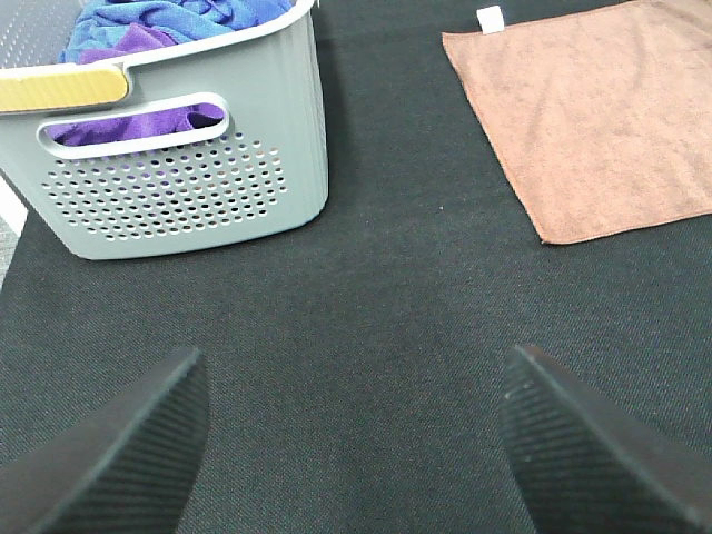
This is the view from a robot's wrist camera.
- camera depth of the surface at [595, 429]: 8 cm
- camera depth of the surface at [217, 121]: 40 cm
- camera depth of the surface at [81, 450]: 8 cm
- camera depth of the surface at [287, 138]: 40 cm
- camera depth of the surface at [58, 221]: 42 cm
- camera depth of the surface at [629, 342]: 39 cm
- depth at the surface at [632, 87]: 57 cm
- distance between the surface at [81, 450] and the surface at [287, 138]: 34 cm
